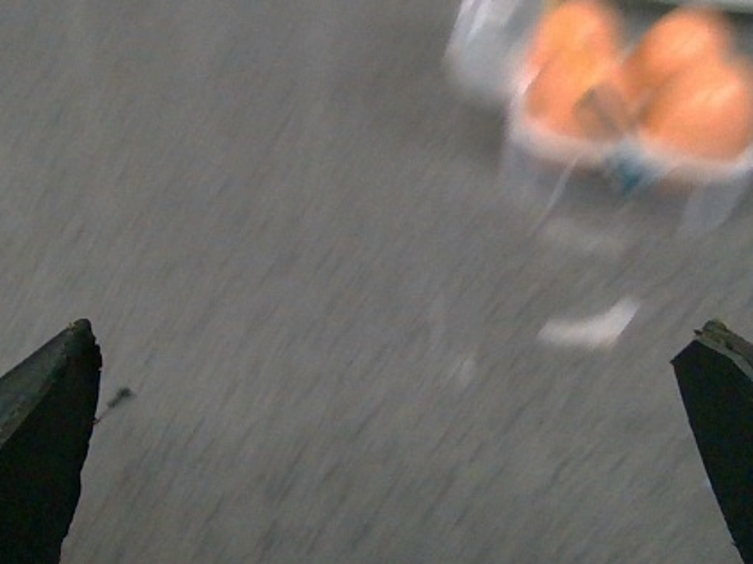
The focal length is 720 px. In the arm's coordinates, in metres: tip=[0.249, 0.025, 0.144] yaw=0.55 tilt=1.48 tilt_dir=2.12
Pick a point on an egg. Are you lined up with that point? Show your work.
Egg: pixel (707, 113)
Going straight down, the gripper lands: below the picture
Offset right in the picture ≈ 0.140 m
Offset up in the picture ≈ 0.171 m
Picture right, in the arm's axes = (cos(yaw), sin(yaw)) = (cos(0.55), sin(0.55)) = (0.853, 0.523)
Picture up, in the arm's axes = (-sin(yaw), cos(yaw)) = (-0.523, 0.853)
Move = offset right * picture right + offset up * picture up = 0.140 * (0.853, 0.523) + 0.171 * (-0.523, 0.853) = (0.030, 0.219) m
Target = tip + move = (0.249, 0.025) + (0.030, 0.219) = (0.279, 0.244) m
Distance to move = sqrt(0.030^2 + 0.219^2) = 0.221 m
Lined up (within 0.02 m)? 0.221 >= 0.02, so no
